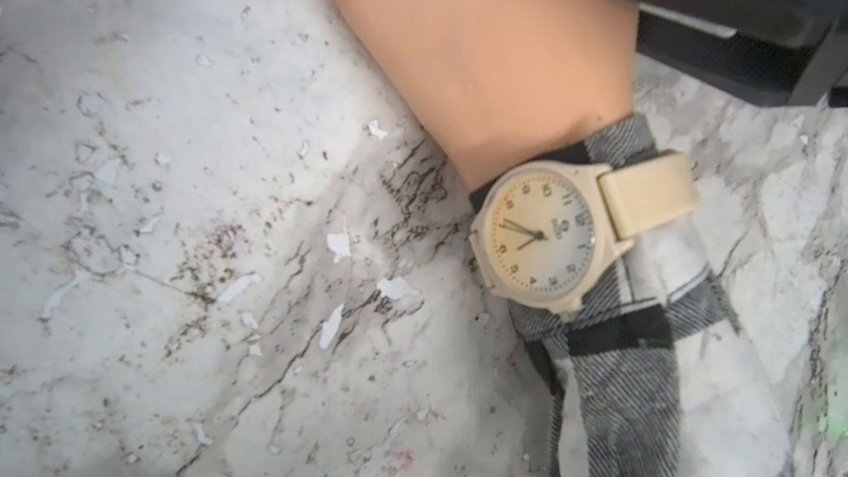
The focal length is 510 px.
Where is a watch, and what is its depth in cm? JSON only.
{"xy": [562, 216], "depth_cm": 12.5}
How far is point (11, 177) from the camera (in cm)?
11.8
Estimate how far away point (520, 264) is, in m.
0.129
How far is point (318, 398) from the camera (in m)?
0.138
